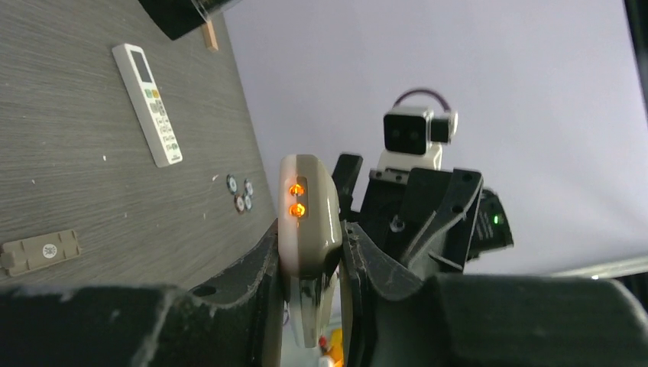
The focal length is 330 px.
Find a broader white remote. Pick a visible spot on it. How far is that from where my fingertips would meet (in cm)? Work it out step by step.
Where the fingertips would meet: at (317, 225), depth: about 14.9 cm
Broader white remote: at (127, 53), depth: about 38.3 cm
Forward = object depth - fingertip depth = 38.3 - 14.9 = 23.4 cm
Right of the fingertips: about -22.7 cm
Down from the fingertips: about -17.2 cm
Total distance = sqrt(forward^2 + right^2 + down^2) = sqrt(23.4^2 + (-22.7)^2 + (-17.2)^2) = 36.9 cm
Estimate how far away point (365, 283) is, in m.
0.081
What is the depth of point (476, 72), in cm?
80.2
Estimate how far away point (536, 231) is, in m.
0.826
